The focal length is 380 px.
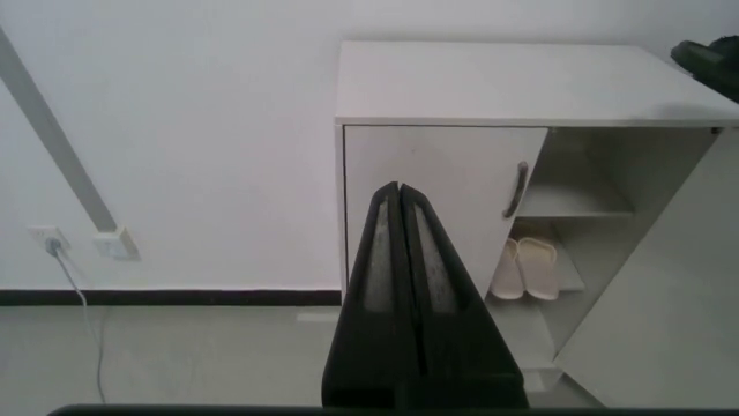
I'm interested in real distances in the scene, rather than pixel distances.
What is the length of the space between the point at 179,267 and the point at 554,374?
3.485ft

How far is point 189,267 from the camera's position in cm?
108.5

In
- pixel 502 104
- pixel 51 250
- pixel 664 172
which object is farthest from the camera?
pixel 51 250

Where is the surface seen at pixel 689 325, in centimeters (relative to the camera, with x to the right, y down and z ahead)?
(55.1, 19.3, 64.7)

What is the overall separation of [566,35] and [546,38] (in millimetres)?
36

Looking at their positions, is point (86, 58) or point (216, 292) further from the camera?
point (216, 292)

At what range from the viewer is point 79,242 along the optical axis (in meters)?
1.01

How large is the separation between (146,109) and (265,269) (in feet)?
1.73

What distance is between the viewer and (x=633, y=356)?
759mm

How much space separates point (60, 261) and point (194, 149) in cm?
59.6

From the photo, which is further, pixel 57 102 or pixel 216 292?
pixel 216 292

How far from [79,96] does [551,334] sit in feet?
3.95

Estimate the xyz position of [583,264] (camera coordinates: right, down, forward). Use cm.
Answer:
(47.9, 11.4, 84.1)

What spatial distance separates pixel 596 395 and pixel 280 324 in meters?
0.85

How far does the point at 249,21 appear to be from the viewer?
25.95 inches

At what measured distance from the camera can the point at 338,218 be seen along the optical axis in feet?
1.76

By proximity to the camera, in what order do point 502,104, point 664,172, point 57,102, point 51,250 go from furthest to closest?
point 51,250 → point 57,102 → point 664,172 → point 502,104

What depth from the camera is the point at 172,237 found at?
3.290 ft

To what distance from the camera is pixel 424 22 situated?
66.9 centimetres

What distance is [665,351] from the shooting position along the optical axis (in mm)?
701

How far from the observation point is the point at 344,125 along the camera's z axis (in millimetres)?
446

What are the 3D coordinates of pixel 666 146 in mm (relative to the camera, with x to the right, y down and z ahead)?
(484, -108, 611)

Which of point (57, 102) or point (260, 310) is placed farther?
point (260, 310)
